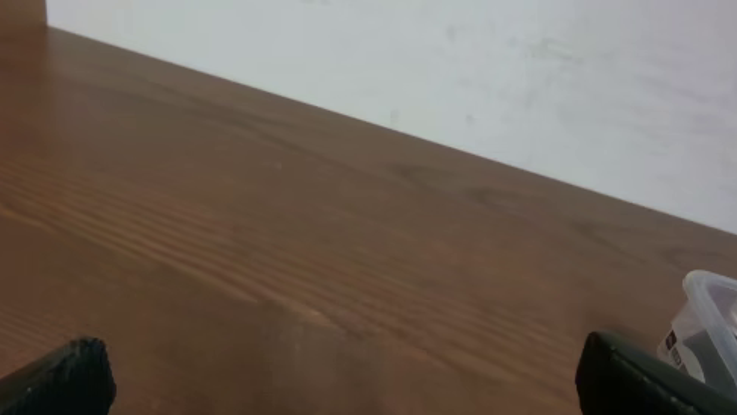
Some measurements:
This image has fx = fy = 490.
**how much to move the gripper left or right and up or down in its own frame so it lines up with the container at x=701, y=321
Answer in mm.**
right: 205 millimetres, then down: 115 millimetres

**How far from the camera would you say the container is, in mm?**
270 millimetres

